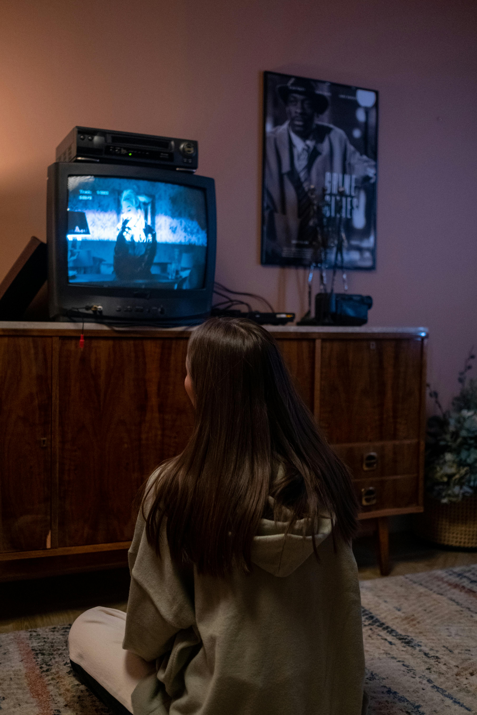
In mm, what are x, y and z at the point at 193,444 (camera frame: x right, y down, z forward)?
(-77, 148, 1053)

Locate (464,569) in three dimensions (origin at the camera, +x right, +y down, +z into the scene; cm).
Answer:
(89, 84, 245)

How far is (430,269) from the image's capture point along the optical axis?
9.77ft

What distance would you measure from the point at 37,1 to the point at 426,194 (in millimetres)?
1839

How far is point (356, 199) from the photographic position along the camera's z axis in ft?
9.13

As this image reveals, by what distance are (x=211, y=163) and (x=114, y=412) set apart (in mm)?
1168

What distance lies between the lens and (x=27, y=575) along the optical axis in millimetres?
1906

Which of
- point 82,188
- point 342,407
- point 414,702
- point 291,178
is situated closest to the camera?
point 414,702

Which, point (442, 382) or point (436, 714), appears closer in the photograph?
point (436, 714)

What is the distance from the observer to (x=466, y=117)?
3.02m

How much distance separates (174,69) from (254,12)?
443 mm

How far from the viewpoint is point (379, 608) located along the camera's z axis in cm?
209

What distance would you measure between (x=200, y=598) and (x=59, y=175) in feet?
4.34

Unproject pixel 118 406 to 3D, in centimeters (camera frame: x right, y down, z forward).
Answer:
(-37, 15, 192)

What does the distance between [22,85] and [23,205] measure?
42cm

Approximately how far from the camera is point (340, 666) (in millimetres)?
1127

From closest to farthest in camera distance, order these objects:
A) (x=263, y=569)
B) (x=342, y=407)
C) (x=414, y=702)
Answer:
(x=263, y=569) < (x=414, y=702) < (x=342, y=407)

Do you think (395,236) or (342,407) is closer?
(342,407)

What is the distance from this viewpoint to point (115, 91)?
235 centimetres

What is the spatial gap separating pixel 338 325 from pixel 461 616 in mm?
1073

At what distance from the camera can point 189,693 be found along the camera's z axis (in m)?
1.05

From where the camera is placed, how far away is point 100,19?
232 cm

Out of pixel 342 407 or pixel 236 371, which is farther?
pixel 342 407
